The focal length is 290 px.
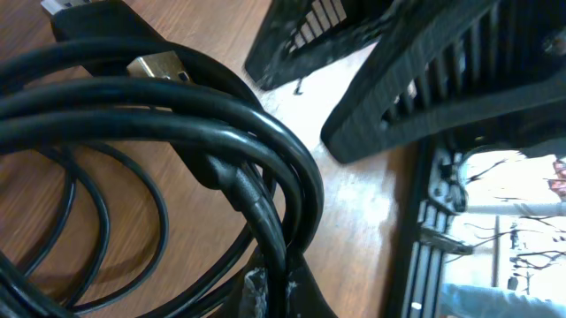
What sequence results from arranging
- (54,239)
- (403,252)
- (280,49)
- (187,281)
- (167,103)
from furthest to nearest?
(403,252) → (187,281) → (54,239) → (280,49) → (167,103)

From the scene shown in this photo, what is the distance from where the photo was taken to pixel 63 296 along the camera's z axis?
166 mm

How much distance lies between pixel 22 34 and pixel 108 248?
0.141m

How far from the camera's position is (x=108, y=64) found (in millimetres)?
88

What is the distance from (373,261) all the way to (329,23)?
244mm

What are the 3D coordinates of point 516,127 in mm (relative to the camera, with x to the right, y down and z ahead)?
(227, -31, 276)

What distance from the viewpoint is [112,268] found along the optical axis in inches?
7.10

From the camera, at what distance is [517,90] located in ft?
0.255

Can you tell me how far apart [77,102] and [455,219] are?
37.8 cm

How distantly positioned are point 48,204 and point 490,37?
0.224 m

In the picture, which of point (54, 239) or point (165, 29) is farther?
point (165, 29)

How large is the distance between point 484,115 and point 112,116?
96mm

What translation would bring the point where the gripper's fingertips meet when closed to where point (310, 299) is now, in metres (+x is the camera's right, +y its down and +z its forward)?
(0.007, -0.004, -0.034)

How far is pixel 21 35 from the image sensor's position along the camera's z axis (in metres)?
0.174

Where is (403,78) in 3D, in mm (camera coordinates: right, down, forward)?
(28, -19, 67)

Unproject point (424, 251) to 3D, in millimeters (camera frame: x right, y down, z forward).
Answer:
(151, 99, 306)

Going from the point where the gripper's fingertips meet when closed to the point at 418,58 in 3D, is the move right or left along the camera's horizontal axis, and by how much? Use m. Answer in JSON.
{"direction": "right", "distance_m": 0.031}

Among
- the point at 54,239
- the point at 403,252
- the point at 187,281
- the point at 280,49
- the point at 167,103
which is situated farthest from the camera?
the point at 403,252

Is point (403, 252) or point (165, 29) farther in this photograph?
point (403, 252)

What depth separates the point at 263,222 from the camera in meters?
0.080

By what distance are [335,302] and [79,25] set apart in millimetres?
269

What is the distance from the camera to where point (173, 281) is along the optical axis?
0.647 ft

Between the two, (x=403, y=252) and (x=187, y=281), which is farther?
(x=403, y=252)

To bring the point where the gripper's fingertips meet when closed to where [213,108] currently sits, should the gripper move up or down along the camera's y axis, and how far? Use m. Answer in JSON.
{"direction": "up", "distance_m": 0.046}

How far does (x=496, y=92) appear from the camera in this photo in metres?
0.078

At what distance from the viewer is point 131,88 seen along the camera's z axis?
6.5 centimetres

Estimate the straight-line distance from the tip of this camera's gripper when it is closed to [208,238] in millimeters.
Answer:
132
